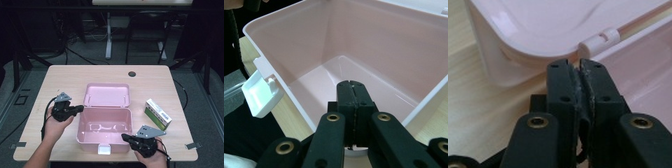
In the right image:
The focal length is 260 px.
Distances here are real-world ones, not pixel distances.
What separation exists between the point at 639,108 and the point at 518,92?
116mm

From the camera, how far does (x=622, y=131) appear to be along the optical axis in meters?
0.07

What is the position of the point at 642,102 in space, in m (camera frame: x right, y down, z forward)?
(0.080, 0.017, 0.261)

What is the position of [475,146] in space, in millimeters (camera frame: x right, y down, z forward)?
(-68, 50, 212)

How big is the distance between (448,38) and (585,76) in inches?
8.18

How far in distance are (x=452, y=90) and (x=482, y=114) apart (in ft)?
0.12

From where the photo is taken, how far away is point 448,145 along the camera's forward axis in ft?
0.68

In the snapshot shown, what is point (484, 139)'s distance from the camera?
0.709 ft

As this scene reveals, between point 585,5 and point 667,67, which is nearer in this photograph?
point 585,5

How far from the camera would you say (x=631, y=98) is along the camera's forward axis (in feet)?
0.84

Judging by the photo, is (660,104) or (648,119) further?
(660,104)

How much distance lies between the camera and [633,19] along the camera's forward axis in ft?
0.50

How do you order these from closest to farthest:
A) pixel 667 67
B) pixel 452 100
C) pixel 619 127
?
pixel 619 127 → pixel 452 100 → pixel 667 67

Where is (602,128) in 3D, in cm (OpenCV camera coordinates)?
(1.3, 1.4, 8.1)

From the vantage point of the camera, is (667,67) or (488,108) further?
(667,67)

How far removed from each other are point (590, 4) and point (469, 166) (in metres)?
0.15

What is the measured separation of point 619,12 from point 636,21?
0.068 feet

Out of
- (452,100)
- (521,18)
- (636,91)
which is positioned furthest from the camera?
(636,91)

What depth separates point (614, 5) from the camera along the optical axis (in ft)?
0.60

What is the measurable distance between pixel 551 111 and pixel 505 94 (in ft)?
0.54

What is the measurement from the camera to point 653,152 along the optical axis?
63mm

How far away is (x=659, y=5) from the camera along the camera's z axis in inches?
6.57

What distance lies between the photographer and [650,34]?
15.7 cm
